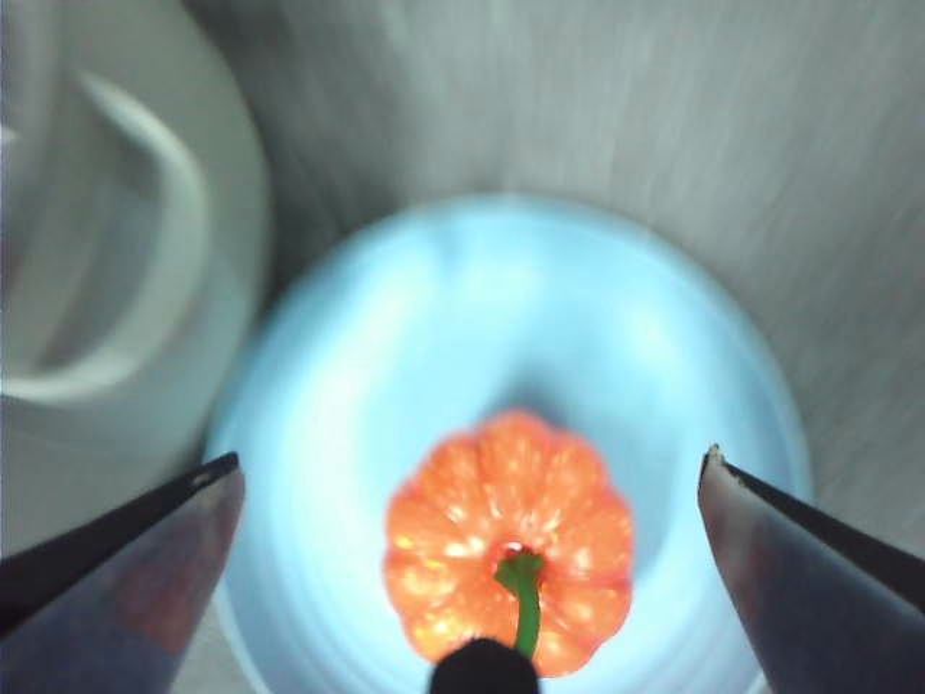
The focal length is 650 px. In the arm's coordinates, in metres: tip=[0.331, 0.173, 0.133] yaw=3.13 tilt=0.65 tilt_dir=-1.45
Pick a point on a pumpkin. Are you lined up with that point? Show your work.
Pumpkin: pixel (509, 542)
Spot straight below the gripper: (491, 489)
Error right in the image: about 0.005 m
Error up in the image: about -0.015 m
Image right, in the arm's axes = (cos(yaw), sin(yaw)) = (cos(3.13), sin(3.13)) = (-1.000, 0.012)
Image up, in the arm's axes = (-sin(yaw), cos(yaw)) = (-0.012, -1.000)
Move = error right * image right + error up * image up = 0.005 * (-1.000, 0.012) + (-0.015) * (-0.012, -1.000) = (-0.005, 0.015) m
Goal = tip + move = (0.331, 0.173) + (-0.005, 0.015) = (0.326, 0.188) m
Length of the move = sqrt((-0.005)^2 + 0.015^2) = 0.016 m
Lined up (within 0.02 m)? 0.016 < 0.02, so yes
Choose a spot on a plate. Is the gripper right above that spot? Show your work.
Plate: pixel (477, 333)
Spot straight below the gripper: (491, 489)
Error right in the image: about -0.010 m
Error up in the image: about 0.063 m
Image right, in the arm's axes = (cos(yaw), sin(yaw)) = (cos(3.13), sin(3.13)) = (-1.000, 0.012)
Image up, in the arm's axes = (-sin(yaw), cos(yaw)) = (-0.012, -1.000)
Move = error right * image right + error up * image up = -0.010 * (-1.000, 0.012) + 0.063 * (-0.012, -1.000) = (0.009, -0.063) m
Goal = tip + move = (0.331, 0.173) + (0.009, -0.063) = (0.340, 0.110) m
Length of the move = sqrt(0.009^2 + (-0.063)^2) = 0.064 m
Lined up (within 0.02 m)? 0.064 >= 0.02, so no
